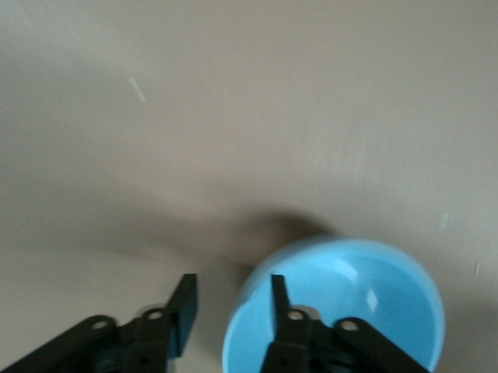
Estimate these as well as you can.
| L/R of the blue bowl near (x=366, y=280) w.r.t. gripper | Right |
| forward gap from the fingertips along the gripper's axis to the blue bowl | 1.9 inches |
